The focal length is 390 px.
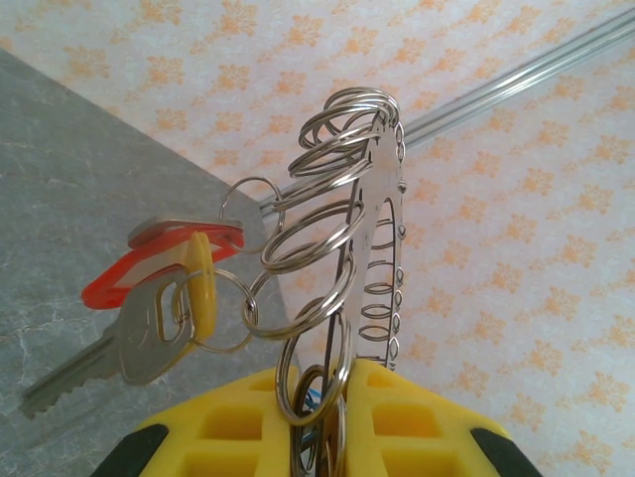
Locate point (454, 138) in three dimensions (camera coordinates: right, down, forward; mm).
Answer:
(288, -204, 787)

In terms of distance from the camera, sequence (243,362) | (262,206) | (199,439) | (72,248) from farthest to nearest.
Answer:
(262,206), (243,362), (72,248), (199,439)

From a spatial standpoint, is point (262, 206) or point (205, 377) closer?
point (205, 377)

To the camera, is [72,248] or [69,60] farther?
[69,60]

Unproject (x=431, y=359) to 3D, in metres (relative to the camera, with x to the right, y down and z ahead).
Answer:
(0.215, 0.217, 0.707)

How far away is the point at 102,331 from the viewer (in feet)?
1.300

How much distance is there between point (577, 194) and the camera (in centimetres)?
67.1

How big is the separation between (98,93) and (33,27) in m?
0.106

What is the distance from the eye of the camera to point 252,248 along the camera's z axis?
759 millimetres

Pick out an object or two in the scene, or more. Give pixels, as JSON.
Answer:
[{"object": "keyring", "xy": [360, 210]}, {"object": "red-tagged key", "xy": [149, 270]}]

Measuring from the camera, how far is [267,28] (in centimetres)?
52.2

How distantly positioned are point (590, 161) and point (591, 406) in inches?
15.94

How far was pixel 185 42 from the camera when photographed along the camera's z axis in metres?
0.505

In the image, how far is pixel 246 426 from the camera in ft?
0.241

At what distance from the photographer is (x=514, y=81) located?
74.2cm

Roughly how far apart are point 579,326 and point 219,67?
0.689m

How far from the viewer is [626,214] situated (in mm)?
633

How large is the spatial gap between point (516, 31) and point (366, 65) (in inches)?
10.55
